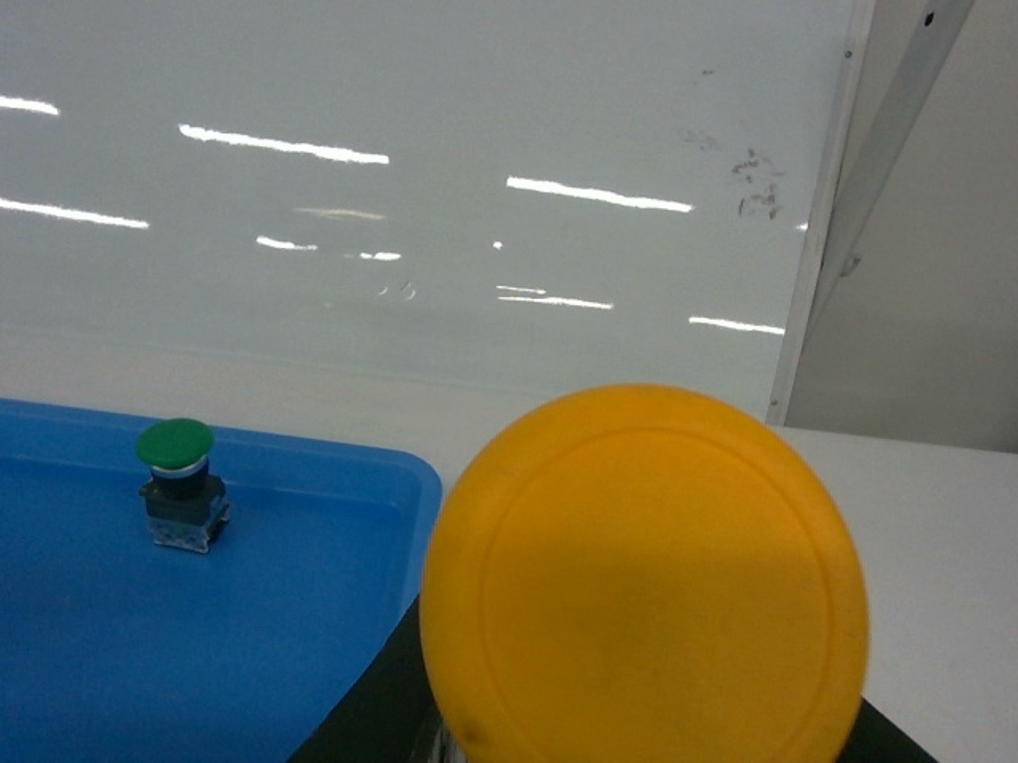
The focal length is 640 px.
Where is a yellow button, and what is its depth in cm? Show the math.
Pixel: (643, 582)
Endpoints: (425, 573), (862, 573)
Apparent span = 862 - 425 = 437 px
Actual span ~ 4.5 cm
Depth = focal length * actual span / apparent span = 640 * 4.5 / 437 = 6.6 cm
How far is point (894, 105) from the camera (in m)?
0.529
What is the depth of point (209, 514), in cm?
36.6
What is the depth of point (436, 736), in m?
0.065
